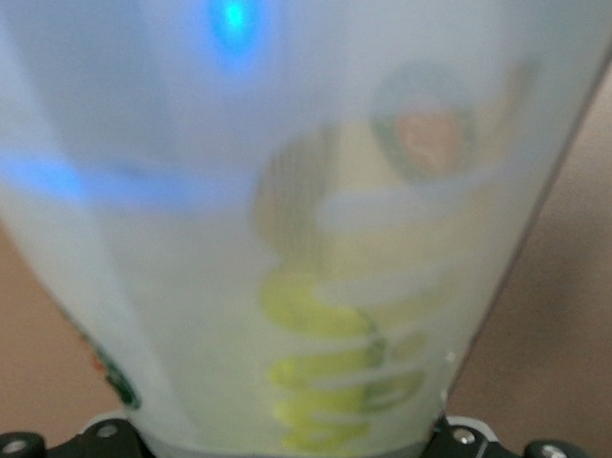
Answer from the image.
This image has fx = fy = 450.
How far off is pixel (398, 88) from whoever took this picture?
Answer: Roughly 4.9 cm.
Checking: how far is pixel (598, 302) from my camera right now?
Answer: I'd say 20.2 cm.
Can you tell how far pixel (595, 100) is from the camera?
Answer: Maybe 34.1 cm.
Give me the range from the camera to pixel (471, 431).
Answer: Around 11.1 cm.
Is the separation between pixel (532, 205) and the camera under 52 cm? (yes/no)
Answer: Yes.
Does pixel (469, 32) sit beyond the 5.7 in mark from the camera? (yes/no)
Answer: No.
